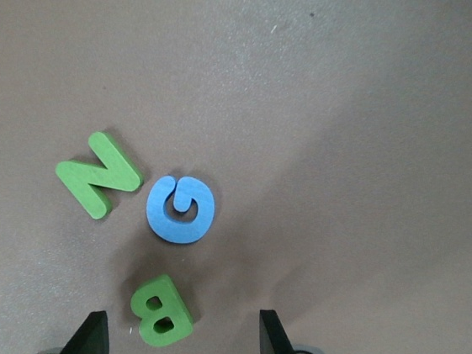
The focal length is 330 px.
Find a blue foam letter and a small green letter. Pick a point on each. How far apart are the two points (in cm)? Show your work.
Blue foam letter: at (175, 231), depth ≈ 15.0 cm
Small green letter: at (161, 309), depth ≈ 15.4 cm
Gap in the image plane ≈ 3.8 cm
Depth gap = 15.4 − 15.0 = 0.4 cm
Distance = √(gap in the image plane² + depth gap²) = √(3.8² + 0.4²) = 3.8 cm
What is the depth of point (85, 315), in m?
0.164
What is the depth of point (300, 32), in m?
0.146
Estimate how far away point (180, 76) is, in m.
0.149
